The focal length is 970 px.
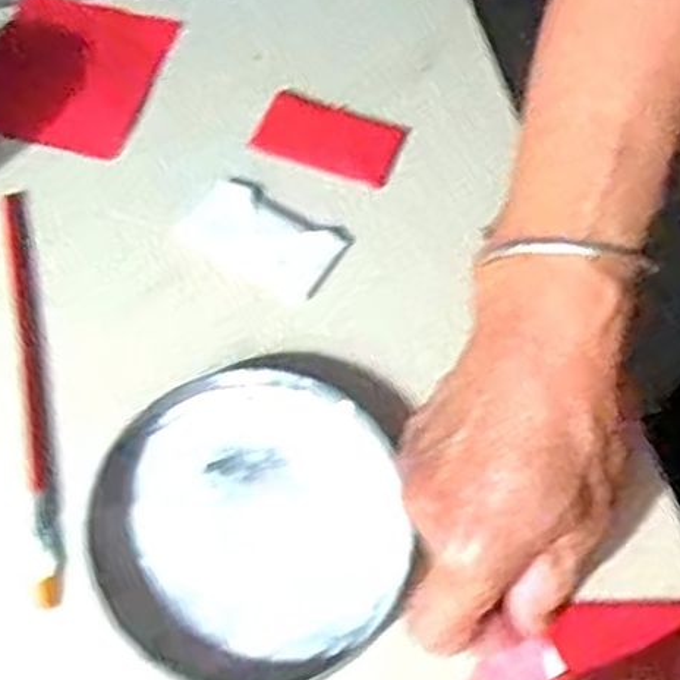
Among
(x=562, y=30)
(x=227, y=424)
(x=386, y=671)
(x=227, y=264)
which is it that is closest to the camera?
(x=562, y=30)

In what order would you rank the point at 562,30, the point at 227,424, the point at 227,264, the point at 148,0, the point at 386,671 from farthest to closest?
the point at 148,0 → the point at 227,264 → the point at 227,424 → the point at 386,671 → the point at 562,30

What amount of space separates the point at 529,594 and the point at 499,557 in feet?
0.128

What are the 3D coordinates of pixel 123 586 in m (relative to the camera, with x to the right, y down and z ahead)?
(-0.087, 0.098, 0.397)

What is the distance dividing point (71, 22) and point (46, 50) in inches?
0.91

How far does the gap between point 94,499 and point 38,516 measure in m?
0.024

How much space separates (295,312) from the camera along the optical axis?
0.461m

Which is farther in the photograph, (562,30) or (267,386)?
(267,386)

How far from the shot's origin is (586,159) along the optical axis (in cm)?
31.9

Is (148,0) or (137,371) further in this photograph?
(148,0)

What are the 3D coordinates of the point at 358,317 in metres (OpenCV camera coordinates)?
(0.008, -0.011, 0.460)

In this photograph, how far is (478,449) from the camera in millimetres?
345

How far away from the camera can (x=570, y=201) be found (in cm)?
32.1

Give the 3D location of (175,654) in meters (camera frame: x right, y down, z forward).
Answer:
(-0.063, 0.119, 0.381)

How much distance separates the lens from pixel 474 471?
343mm

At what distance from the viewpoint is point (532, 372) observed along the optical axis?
1.120 ft

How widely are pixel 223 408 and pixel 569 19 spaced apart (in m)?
0.216

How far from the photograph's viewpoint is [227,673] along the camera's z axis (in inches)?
14.93

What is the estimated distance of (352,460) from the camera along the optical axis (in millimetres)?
420

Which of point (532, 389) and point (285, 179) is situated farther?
point (285, 179)

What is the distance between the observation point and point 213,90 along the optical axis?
520 millimetres

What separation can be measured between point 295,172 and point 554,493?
0.760 ft

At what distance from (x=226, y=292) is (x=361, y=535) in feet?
0.430
